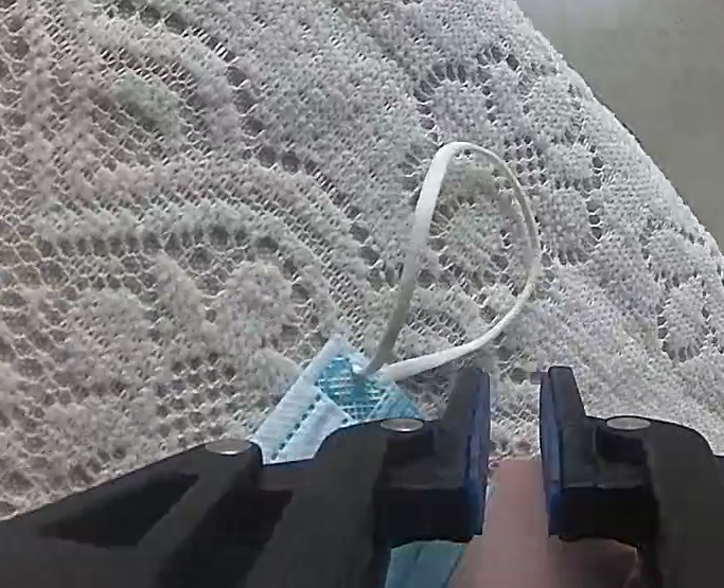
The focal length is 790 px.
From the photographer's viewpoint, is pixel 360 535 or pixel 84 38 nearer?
pixel 360 535

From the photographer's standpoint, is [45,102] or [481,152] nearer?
[45,102]

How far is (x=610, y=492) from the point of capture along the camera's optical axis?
0.086 metres

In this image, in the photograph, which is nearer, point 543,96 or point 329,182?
point 329,182

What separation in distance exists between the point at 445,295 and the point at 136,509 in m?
0.096

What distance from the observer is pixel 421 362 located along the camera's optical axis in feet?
0.535

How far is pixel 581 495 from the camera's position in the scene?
0.087m

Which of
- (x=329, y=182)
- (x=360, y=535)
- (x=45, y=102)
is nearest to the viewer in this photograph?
(x=360, y=535)

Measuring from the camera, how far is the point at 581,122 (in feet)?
0.632

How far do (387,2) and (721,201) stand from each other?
1.103m

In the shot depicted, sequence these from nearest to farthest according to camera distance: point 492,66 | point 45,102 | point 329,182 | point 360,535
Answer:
point 360,535 → point 45,102 → point 329,182 → point 492,66

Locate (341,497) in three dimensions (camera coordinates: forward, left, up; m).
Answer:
(0.081, 0.003, -0.021)

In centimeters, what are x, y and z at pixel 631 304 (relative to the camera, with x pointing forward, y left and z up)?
(19.6, -6.9, -0.3)

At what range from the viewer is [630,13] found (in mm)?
1052

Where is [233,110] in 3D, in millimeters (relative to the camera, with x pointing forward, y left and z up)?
(146, 25, 34)

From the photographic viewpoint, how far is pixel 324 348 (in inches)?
6.01

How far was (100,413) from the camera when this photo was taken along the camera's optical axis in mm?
130

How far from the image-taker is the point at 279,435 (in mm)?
145

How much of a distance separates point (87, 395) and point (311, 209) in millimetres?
56

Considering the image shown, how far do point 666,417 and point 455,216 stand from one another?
0.277ft

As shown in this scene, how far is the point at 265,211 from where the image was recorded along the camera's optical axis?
14.9 cm

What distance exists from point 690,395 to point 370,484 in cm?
15.2

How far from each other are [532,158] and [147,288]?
96 mm
